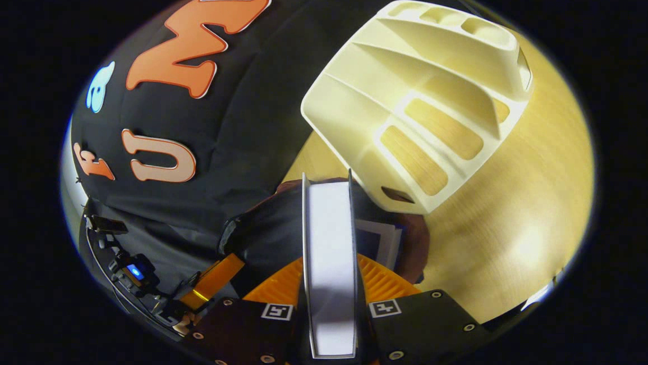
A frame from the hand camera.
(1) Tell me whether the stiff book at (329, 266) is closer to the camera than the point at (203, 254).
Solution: yes
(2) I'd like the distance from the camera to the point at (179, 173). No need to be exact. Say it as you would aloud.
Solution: forty-eight centimetres
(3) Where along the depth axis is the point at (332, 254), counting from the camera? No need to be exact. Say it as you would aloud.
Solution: eleven centimetres
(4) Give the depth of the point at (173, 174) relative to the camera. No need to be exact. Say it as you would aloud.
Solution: forty-seven centimetres
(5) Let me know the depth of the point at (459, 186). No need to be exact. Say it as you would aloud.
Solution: twenty-two centimetres
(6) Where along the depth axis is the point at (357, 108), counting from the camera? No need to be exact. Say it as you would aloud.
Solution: thirty-one centimetres
